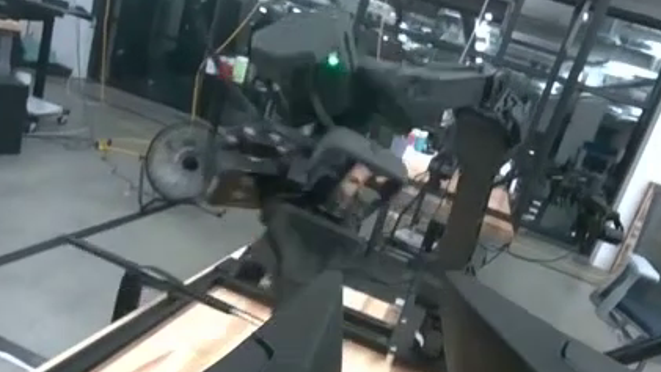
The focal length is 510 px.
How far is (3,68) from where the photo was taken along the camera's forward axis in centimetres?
355.6

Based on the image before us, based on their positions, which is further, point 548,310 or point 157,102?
point 157,102

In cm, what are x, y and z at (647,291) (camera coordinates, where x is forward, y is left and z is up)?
(239.3, -155.8, -51.6)

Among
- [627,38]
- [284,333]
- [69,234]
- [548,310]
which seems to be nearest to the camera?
[284,333]

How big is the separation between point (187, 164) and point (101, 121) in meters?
1.768

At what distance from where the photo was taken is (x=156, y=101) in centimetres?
521.4

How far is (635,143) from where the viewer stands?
4623 mm

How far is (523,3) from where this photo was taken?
4.585 m

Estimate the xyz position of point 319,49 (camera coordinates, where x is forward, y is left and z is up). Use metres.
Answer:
(0.354, 0.007, 0.094)

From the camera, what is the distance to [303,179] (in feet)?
1.141

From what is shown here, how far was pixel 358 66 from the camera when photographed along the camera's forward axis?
1.354ft

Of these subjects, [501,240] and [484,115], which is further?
[501,240]

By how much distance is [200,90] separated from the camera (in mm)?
4896

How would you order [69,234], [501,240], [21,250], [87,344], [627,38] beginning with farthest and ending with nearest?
1. [627,38]
2. [69,234]
3. [21,250]
4. [501,240]
5. [87,344]

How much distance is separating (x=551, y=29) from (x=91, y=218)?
4067 mm

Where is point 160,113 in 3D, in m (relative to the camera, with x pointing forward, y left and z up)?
(5.245, 1.709, 0.728)

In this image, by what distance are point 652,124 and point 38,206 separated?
4.931m

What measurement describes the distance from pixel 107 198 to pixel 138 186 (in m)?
0.382

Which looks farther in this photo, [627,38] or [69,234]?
[627,38]

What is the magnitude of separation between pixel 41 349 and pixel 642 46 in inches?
199.73

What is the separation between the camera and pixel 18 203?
9.458ft

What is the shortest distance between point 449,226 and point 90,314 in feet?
6.146

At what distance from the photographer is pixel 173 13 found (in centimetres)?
508.5
